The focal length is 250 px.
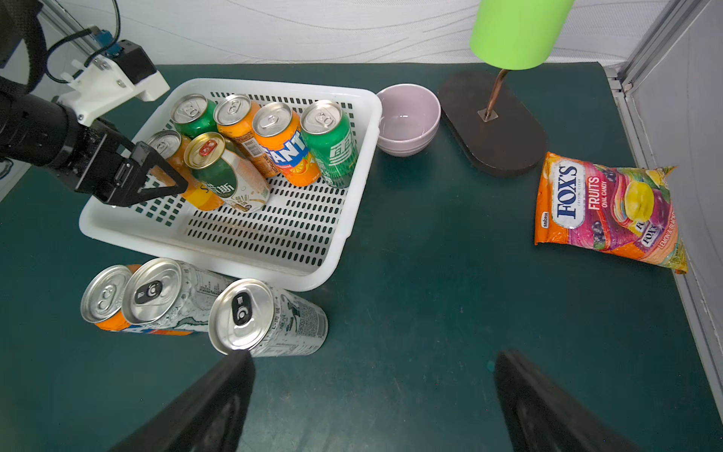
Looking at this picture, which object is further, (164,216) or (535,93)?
(535,93)

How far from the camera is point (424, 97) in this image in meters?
0.410

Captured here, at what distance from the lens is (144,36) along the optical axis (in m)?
0.612

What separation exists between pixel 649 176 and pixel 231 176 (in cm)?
55.7

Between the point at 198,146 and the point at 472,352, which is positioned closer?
the point at 472,352

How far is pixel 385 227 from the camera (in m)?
0.385

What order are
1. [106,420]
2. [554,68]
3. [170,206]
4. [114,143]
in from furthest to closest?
1. [554,68]
2. [170,206]
3. [106,420]
4. [114,143]

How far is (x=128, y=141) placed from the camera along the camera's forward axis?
0.893ft

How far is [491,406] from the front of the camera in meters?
0.277

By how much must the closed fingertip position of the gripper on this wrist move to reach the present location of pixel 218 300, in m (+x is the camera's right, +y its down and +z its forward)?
(-0.125, 0.011, 0.115)

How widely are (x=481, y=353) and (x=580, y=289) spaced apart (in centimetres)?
14.8

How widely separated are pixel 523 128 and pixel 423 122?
161mm

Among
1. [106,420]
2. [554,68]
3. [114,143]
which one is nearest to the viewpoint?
[114,143]

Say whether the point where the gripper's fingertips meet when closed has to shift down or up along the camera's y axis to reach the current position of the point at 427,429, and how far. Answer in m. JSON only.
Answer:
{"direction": "down", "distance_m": 0.160}

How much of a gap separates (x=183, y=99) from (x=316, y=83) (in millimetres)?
272

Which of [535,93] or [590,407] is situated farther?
[535,93]

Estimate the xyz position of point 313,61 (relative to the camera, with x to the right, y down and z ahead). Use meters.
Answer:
(-0.127, -0.346, 0.589)

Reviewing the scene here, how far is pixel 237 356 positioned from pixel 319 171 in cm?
35.1

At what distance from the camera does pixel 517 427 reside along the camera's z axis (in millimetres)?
83

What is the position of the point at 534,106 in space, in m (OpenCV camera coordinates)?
(0.296, -0.190, 0.452)

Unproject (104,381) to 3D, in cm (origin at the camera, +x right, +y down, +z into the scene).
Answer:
(-35.1, 19.8, 33.5)

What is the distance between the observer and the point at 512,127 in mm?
414

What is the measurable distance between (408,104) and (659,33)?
1.369 ft

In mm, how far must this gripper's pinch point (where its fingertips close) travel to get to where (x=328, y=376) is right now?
251

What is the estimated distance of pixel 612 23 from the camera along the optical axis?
0.417 metres

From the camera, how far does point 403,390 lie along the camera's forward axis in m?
0.293

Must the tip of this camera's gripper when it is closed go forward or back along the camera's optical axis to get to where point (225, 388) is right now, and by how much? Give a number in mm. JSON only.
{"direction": "back", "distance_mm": 18}
